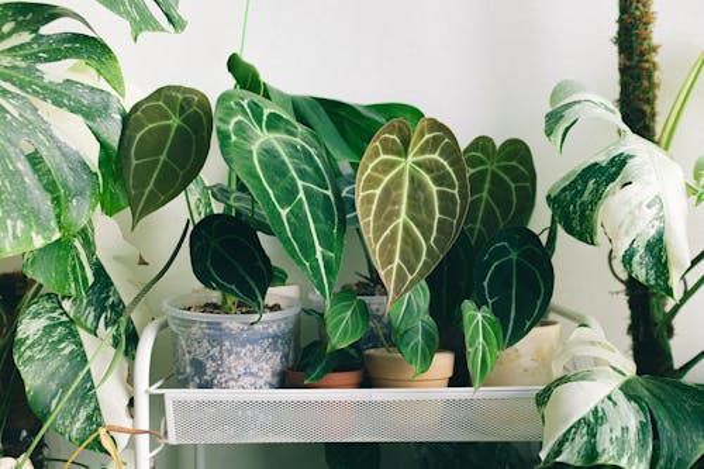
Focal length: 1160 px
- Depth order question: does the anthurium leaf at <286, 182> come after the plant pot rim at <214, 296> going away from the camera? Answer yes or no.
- no
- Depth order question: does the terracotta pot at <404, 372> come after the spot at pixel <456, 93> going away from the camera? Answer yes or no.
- no
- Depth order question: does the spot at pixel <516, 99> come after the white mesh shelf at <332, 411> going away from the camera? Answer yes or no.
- yes
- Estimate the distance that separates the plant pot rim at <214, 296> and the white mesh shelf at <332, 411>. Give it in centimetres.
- 20.5 cm
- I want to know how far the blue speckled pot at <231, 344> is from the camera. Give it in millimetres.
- 1234 mm
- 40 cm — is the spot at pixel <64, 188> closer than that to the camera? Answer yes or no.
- no
